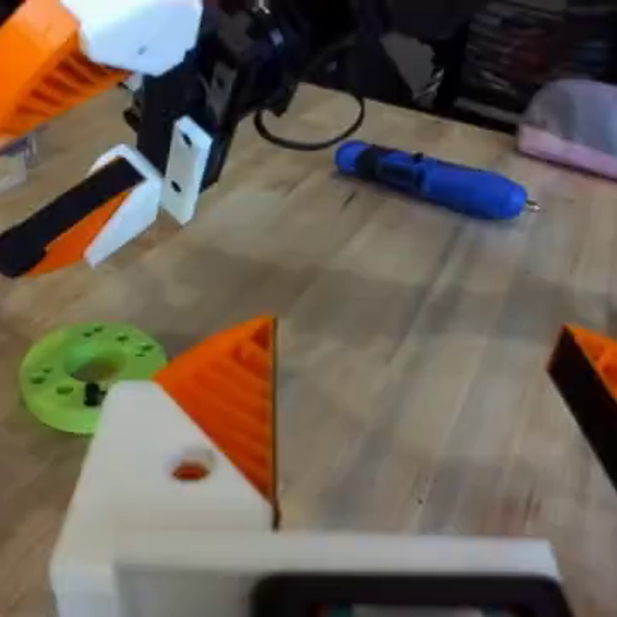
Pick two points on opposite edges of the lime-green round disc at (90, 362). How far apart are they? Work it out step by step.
Physical span ≈ 8.5 cm
Endpoints: (35, 416), (129, 326)
Apparent span = √((129 - 35)² + (416 - 326)²) = 130 px
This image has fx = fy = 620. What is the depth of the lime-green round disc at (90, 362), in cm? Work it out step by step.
Distance from the camera = focal length · physical span / apparent span = 620 · 8.5 / 130 = 40.5 cm
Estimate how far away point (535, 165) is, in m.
0.791
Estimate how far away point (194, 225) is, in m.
0.584
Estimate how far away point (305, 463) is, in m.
0.366
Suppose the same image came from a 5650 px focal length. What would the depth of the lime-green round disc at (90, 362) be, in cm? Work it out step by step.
Distance from the camera = focal length · physical span / apparent span = 5650 · 8.5 / 130 = 369.4 cm
